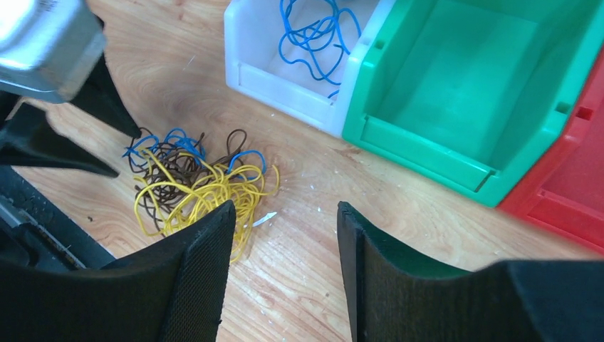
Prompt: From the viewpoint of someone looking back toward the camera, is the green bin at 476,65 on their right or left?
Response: left

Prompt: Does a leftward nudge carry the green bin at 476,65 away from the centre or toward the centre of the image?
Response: toward the centre

